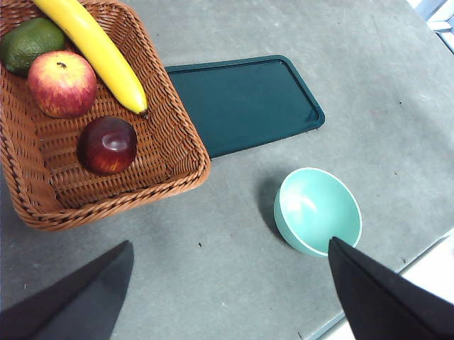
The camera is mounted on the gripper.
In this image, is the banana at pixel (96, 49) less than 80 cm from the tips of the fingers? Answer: Yes
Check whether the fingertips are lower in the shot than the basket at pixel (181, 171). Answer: Yes
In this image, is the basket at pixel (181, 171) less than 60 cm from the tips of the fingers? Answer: Yes
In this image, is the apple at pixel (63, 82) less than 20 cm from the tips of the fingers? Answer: No
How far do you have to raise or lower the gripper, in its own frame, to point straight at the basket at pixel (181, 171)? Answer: 6.6 cm down
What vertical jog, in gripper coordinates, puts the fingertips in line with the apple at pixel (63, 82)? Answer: 3.9 cm up
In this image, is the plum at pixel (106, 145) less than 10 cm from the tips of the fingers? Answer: No
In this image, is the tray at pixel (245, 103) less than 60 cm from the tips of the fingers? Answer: Yes
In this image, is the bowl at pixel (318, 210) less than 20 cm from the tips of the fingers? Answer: No
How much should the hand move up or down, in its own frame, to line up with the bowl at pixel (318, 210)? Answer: 14.8 cm down
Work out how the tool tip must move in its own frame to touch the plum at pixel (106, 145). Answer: 13.1 cm left, 2.2 cm down and 21.6 cm forward
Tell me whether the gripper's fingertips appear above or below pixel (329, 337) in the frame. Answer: Above
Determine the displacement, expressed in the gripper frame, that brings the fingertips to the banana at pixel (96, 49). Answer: 16.6 cm left, 7.1 cm up and 31.4 cm forward
